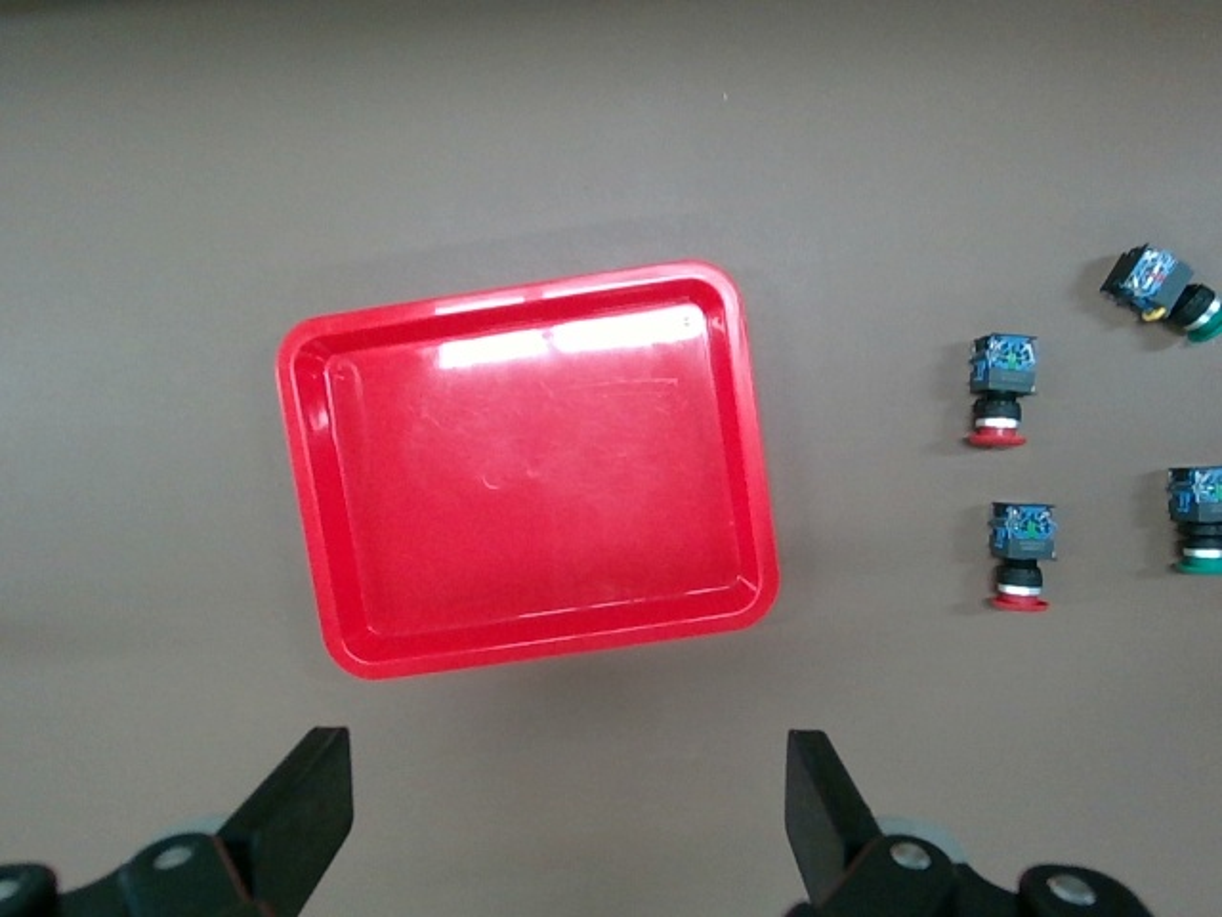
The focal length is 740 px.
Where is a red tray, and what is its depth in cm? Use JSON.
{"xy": [527, 463], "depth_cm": 54.8}
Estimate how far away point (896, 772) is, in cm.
56.3
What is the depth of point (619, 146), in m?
0.534
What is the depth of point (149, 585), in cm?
56.1
